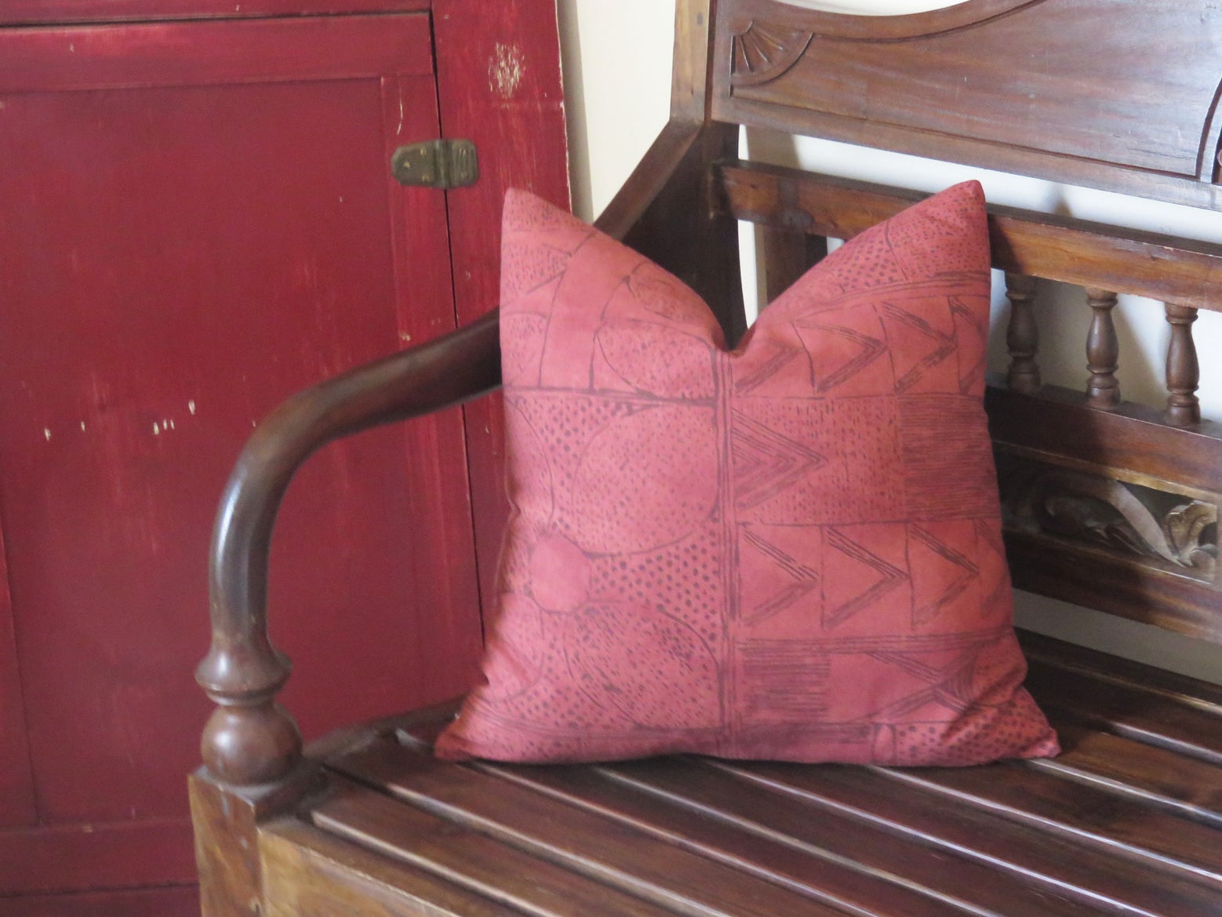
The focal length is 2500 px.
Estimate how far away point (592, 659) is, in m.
1.960
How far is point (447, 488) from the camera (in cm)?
255.2
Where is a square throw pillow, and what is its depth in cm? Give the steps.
Position in the image: (753, 511)
Endpoints: (529, 195), (835, 758)
Size in pixels = sqrt((835 - 529)^2 + (758 - 195)^2) = 641 px
True size ≈ 50.4 cm
Distance = focal length * true size / size in pixels = 2500 * 50.4 / 641 = 196.6 cm
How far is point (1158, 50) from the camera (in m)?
1.973
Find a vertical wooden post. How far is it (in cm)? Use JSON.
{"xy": [690, 151], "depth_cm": 225.6}
